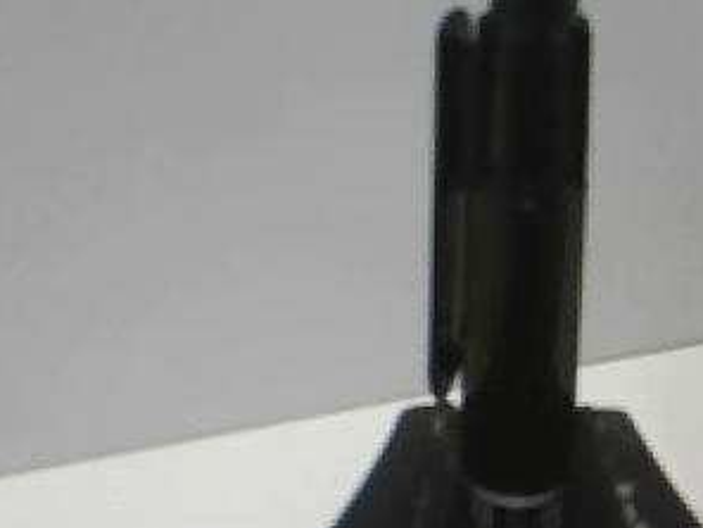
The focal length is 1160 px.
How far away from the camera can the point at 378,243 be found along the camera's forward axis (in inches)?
16.89

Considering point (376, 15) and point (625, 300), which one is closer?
point (376, 15)

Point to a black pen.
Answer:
(521, 343)

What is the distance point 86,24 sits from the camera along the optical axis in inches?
13.62

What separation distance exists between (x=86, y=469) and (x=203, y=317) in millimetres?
71

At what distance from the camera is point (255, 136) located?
0.38 meters

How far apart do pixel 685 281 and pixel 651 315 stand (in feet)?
0.07

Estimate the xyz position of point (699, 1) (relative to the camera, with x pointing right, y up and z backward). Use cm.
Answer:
(12.2, 9.2, -39.6)

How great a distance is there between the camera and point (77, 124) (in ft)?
1.18

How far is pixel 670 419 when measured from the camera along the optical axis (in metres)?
0.48

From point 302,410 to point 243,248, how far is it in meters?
0.09

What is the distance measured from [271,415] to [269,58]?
0.536 feet

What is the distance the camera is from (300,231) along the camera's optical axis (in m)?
0.41

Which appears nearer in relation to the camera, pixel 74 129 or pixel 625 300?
pixel 74 129

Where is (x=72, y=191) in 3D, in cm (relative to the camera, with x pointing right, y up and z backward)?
(-8.6, 2.3, -37.7)

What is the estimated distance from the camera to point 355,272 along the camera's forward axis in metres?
0.43

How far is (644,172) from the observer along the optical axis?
44.3 centimetres
